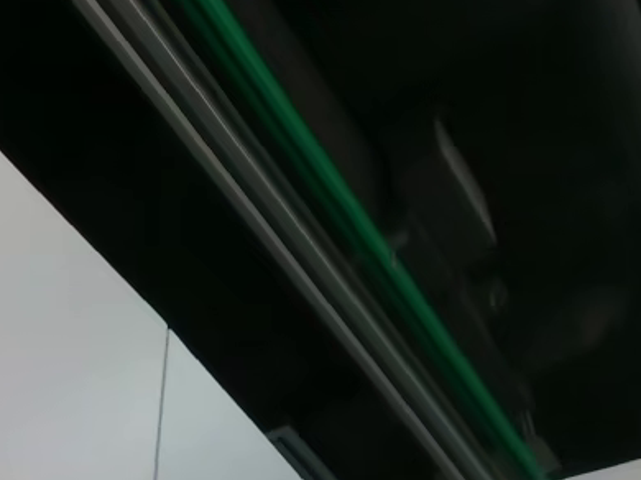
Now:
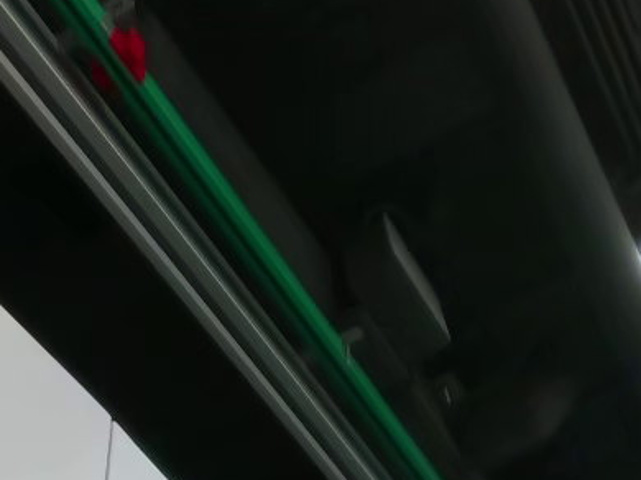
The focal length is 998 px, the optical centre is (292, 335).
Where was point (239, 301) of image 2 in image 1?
[286, 203]
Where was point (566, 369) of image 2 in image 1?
[613, 275]
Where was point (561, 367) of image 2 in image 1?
[608, 273]
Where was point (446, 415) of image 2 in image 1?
[489, 318]
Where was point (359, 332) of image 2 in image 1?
[405, 236]
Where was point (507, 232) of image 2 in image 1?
[560, 135]
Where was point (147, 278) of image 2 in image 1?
[195, 179]
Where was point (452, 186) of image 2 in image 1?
[506, 86]
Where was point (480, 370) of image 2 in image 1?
[526, 275]
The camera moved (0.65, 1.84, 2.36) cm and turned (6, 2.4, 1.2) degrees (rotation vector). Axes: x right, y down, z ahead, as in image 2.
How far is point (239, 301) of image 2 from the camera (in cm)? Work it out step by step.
Same point in image 1: (286, 203)
Lens distortion: small
Corrected for the turn = (286, 203) rotated by (-6, -2.4, -1.2) degrees = (243, 309)
Parallax in y = 309 - 301 = 8 px, too small to triangulate
Depth ~ 248.9 cm
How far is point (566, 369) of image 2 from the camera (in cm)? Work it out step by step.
Same point in image 1: (613, 275)
Lens distortion: small
Corrected for the turn = (613, 275) rotated by (-6, -2.4, -1.2) degrees = (567, 374)
Parallax in y = 374 - 369 = 5 px, too small to triangulate
Depth ~ 329.3 cm
